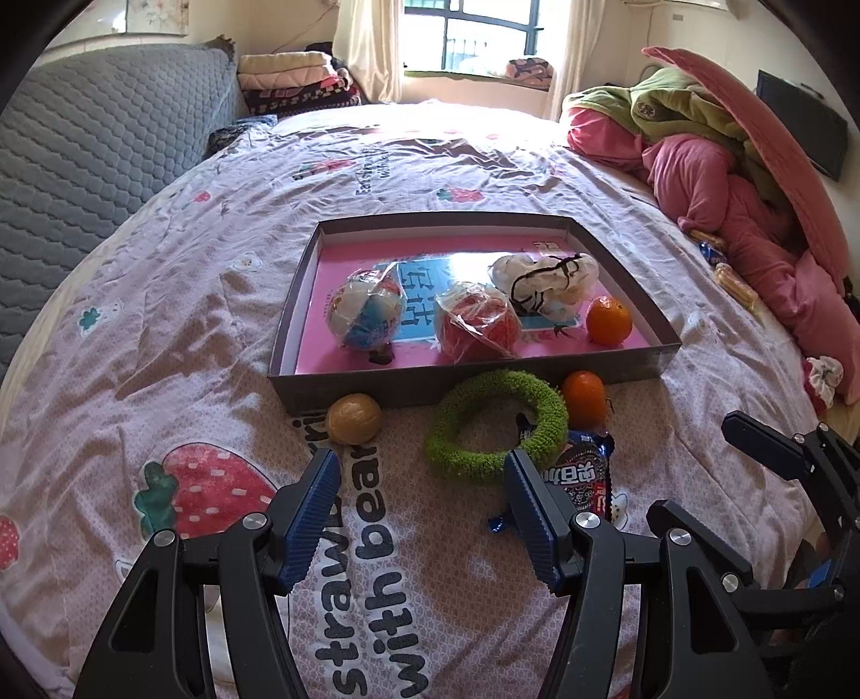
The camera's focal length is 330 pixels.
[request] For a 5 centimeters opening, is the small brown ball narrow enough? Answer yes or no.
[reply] Yes.
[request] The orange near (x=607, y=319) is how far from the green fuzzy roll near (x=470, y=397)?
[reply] Roughly 13.3 centimeters.
